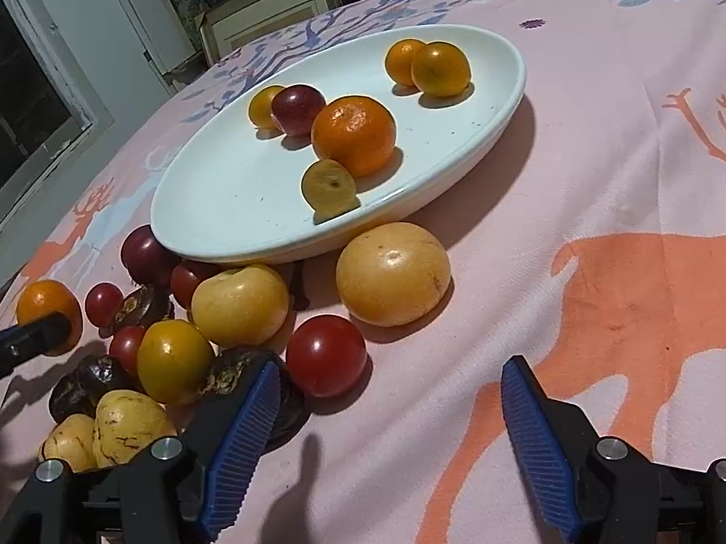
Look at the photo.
Distance, the white plate seen at x=228, y=202 to the pale yellow round fruit seen at x=395, y=272?
A) 76.1 centimetres
B) 45.9 centimetres
C) 27.7 centimetres
D) 16.7 centimetres
Answer:
D
Is the small red tomato seen at x=325, y=359 small enough across to fit a 4 centimetres opening?
A) No
B) Yes
Answer:
B
What would you say the width of the pale yellow round fruit seen at x=395, y=272 is?
A) 7.3 centimetres
B) 2.5 centimetres
C) 4.3 centimetres
D) 1.5 centimetres
Answer:
C
Of the white plate and the small red tomato seen at x=325, y=359, which is a longer way from the camera?
A) the white plate
B) the small red tomato
Answer:
A
I want the one farther from the camera, the tangerine seen at x=352, y=130 or the pale yellow round fruit seen at x=395, y=272.
A) the pale yellow round fruit
B) the tangerine
Answer:
B
Find the real distance, not the image one, between the small red tomato seen at x=325, y=359 and the tangerine seen at x=352, y=130.
A) 24.5 centimetres
B) 12.0 centimetres
Answer:
B
